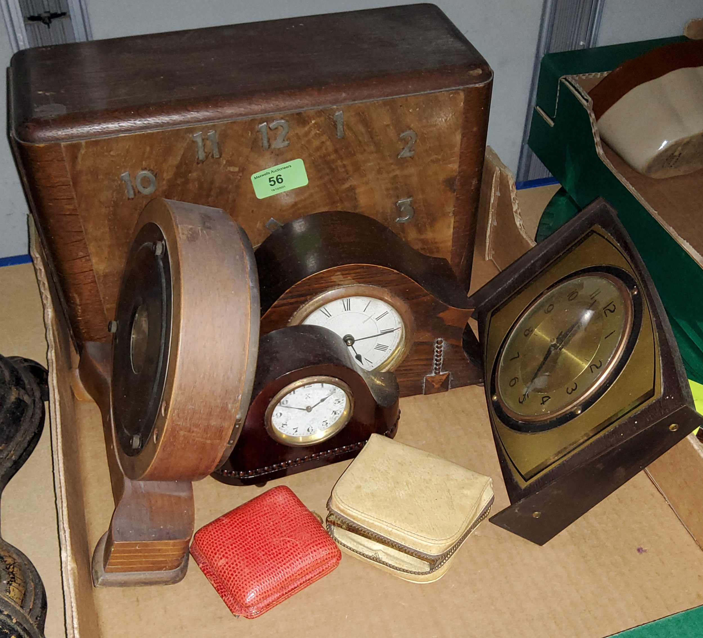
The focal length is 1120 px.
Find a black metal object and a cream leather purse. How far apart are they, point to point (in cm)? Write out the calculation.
Black metal object: pixel (141, 339), depth: about 68.1 cm
Cream leather purse: pixel (406, 509), depth: about 67.9 cm
Difference in the image plane: about 19.2 cm
Depth difference = 68.1 - 67.9 = 0.2 cm
Distance = sqrt(difference in the image plane^2 + depth difference^2) = sqrt(19.2^2 + 0.2^2) = 19.2 cm
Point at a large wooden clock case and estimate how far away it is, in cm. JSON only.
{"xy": [247, 124], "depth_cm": 69.8}
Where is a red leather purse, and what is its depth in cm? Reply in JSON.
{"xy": [264, 551], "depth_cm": 68.3}
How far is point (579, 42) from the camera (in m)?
0.961
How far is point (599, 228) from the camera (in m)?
0.723
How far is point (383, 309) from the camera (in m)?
0.733
